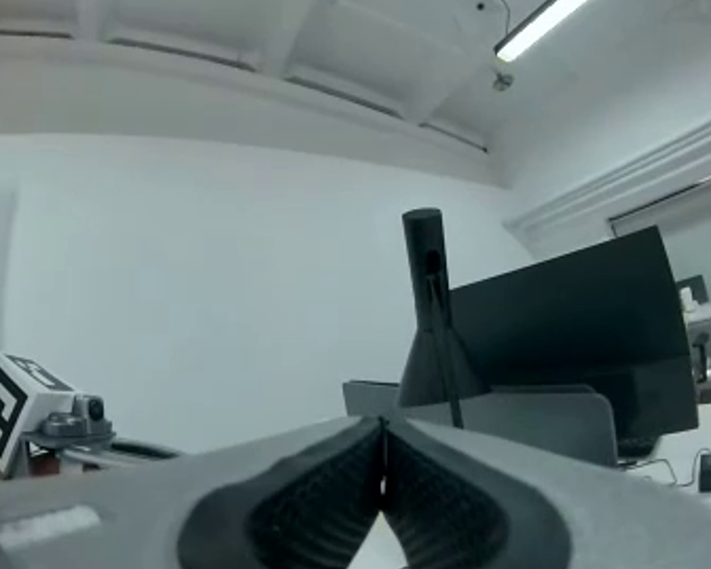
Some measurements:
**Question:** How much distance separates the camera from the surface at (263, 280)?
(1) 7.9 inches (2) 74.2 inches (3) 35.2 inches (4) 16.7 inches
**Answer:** (2) 74.2 inches

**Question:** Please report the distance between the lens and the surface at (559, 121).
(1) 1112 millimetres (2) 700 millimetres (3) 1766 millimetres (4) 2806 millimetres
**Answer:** (4) 2806 millimetres

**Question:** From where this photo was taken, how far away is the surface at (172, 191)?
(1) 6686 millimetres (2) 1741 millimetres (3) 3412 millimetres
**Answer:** (2) 1741 millimetres

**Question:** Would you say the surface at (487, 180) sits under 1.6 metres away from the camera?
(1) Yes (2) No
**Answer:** (2) No

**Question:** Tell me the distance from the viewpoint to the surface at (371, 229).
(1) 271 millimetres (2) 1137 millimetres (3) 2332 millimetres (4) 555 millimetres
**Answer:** (3) 2332 millimetres

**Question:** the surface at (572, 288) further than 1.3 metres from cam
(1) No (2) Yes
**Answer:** (1) No

